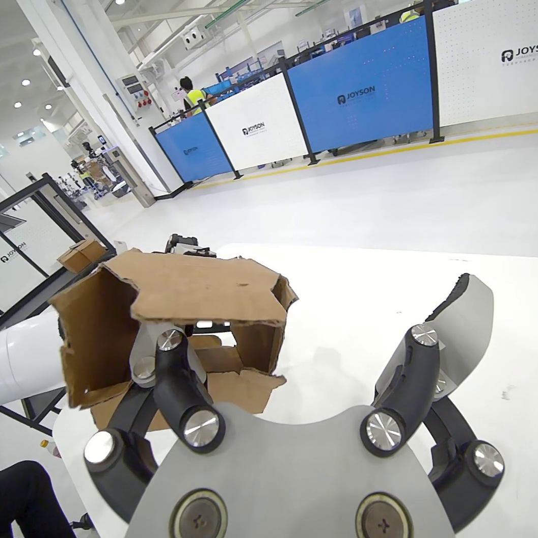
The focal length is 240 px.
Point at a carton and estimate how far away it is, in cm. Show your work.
Pixel: (87, 251)
Edges: (74, 244), (89, 264)
Size in the image = sqrt((89 - 74)^2 + (264 - 244)^2) = 25 px
Actual size ≈ 12.1 cm
Distance = focal length * actual size / size in the image = 240 * 12.1 / 25 = 116.2 cm
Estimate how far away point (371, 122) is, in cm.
247.0
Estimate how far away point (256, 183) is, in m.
3.372
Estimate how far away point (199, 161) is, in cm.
375.4
